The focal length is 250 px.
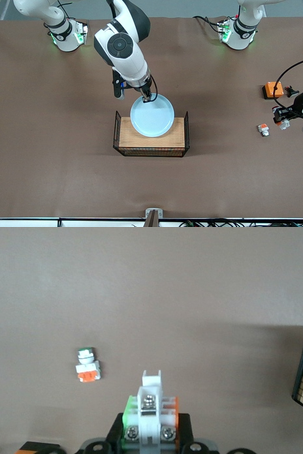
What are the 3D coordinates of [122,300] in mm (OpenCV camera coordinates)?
(-55, -77, 491)

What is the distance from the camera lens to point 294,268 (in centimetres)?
47.5

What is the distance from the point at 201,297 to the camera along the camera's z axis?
0.487 meters

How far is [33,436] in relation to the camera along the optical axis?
53.3 centimetres

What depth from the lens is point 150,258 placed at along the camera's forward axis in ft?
1.571

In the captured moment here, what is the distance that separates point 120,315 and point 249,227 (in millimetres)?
298

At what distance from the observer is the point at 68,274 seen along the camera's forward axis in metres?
0.487

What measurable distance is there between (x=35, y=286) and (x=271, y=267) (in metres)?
0.454

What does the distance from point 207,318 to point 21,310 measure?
14.10 inches

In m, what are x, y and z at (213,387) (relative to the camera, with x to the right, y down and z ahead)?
(0.128, 0.097, 0.511)

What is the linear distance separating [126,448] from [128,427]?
0.011 metres

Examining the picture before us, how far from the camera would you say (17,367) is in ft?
1.685

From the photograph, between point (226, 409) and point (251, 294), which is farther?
point (226, 409)

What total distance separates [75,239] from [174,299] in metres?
0.214

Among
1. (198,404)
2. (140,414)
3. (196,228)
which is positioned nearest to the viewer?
(140,414)

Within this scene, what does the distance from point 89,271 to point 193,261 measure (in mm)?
199

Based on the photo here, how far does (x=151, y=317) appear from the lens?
0.494 m

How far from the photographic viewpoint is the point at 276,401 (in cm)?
51.2

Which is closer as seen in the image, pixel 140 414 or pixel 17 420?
pixel 140 414

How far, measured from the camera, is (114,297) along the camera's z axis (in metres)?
0.490

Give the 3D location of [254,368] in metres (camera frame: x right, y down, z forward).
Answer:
(0.211, 0.057, 0.504)

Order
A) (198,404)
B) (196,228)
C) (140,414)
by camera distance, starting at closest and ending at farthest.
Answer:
(140,414) → (196,228) → (198,404)

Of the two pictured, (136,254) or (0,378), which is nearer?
(136,254)
